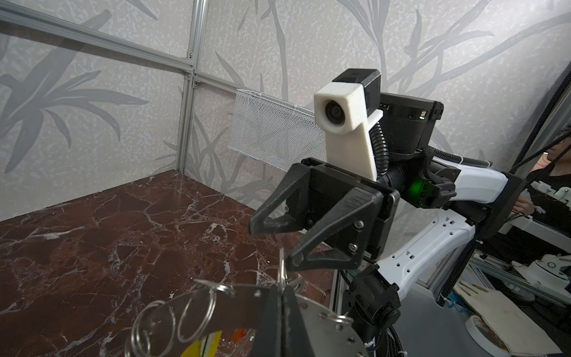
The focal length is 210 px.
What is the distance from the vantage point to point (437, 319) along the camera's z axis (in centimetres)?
58.3

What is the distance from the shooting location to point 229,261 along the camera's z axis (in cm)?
53.6

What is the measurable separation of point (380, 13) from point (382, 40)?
6.4cm

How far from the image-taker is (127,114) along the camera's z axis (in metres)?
0.639

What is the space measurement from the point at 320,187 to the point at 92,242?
1.783 ft

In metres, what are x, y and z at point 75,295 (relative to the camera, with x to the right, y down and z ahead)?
(-0.369, 0.191, 0.363)

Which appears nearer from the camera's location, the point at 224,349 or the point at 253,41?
the point at 224,349

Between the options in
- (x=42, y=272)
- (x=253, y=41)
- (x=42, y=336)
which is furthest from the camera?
(x=253, y=41)

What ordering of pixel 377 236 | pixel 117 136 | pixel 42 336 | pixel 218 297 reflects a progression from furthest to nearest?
pixel 117 136
pixel 42 336
pixel 377 236
pixel 218 297

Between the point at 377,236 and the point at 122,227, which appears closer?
the point at 377,236

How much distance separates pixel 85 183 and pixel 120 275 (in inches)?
13.30

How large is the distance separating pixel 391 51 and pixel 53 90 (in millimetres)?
840

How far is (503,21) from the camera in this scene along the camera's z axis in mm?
515

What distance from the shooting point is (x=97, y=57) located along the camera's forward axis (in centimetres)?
51.8

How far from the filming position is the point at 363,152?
183 mm

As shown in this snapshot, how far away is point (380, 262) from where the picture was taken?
0.432 metres

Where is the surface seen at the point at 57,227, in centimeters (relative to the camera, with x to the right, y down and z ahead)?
(-51.2, 10.3, 46.5)

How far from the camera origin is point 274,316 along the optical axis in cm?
7.4

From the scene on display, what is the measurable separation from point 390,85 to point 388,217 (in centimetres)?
56.2

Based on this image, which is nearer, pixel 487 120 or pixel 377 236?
pixel 377 236

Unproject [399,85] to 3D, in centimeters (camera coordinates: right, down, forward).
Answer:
(32.6, -24.8, 60.9)

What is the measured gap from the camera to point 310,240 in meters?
0.145

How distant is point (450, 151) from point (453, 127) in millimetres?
63
